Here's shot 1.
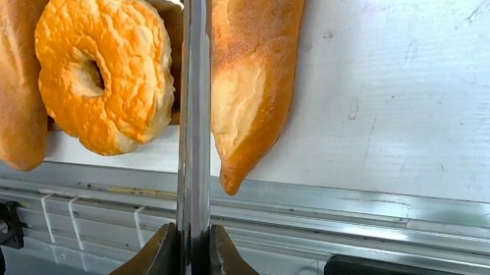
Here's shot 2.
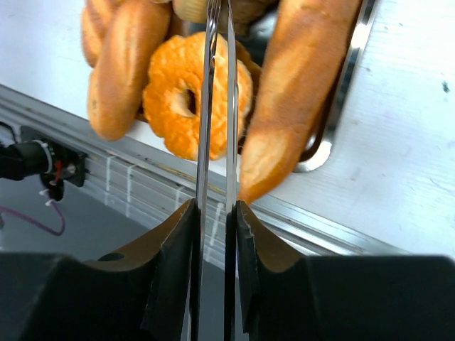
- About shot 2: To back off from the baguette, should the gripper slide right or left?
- left
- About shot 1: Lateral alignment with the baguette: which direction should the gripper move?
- left
